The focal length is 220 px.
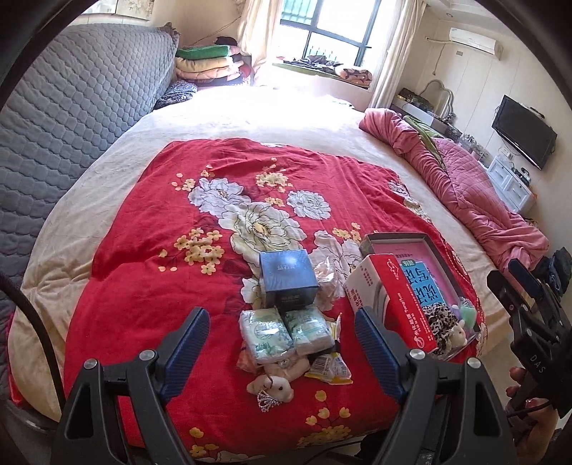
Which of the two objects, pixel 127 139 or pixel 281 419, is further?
pixel 127 139

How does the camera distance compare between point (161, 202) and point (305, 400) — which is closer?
point (305, 400)

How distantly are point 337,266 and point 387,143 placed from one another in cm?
100.6

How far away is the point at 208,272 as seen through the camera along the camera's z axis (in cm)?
34.4

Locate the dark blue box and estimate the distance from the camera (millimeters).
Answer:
(288, 274), 304 millimeters

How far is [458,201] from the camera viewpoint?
26.47 inches

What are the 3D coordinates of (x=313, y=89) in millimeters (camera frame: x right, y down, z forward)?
(386, -2085, 2266)

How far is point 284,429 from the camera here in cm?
21.5

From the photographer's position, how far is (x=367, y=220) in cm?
52.1

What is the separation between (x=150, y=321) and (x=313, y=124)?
1052 millimetres

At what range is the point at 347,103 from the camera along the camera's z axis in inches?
70.12

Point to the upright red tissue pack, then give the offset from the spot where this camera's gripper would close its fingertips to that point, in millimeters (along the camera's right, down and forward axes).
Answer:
[404,303], offset (173, 41, 143)

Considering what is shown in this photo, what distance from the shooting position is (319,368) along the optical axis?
0.262 meters

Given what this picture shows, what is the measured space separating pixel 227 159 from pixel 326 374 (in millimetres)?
560

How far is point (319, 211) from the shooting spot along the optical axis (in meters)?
0.500

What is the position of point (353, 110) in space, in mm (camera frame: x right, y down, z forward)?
(571, -1153, 1484)

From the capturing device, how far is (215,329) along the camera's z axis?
0.288 meters

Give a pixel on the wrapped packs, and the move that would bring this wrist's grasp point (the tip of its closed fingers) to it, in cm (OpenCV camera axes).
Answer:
(282, 331), offset (-0.2, 6.7, 13.3)

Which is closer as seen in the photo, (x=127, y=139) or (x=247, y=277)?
(x=247, y=277)

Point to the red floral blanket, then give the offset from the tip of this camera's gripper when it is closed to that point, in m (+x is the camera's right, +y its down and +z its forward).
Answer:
(149, 228), offset (-0.255, -0.077, 0.231)

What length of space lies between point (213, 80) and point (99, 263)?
1698 mm
